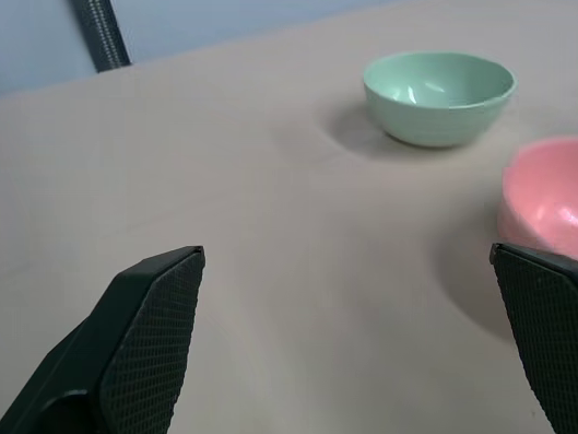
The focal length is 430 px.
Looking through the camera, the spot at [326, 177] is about 36 cm away.
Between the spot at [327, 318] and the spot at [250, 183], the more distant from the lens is the spot at [250, 183].
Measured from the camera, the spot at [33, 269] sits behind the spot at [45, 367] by 25 cm.
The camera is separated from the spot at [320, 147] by 40 cm.
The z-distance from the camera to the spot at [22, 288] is 30 cm.
